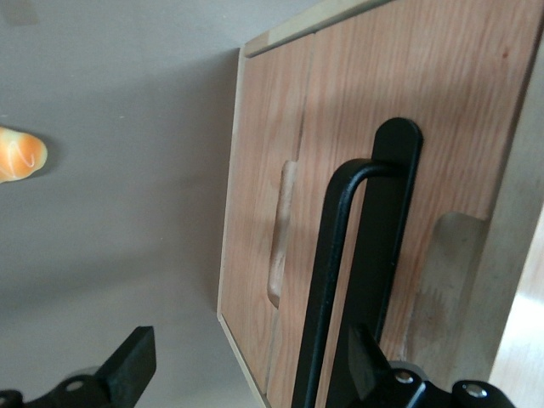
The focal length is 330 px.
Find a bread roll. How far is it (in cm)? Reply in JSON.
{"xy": [23, 153], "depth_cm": 28.9}
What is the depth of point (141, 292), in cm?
39.2
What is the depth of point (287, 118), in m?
0.26
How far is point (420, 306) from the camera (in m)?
0.14
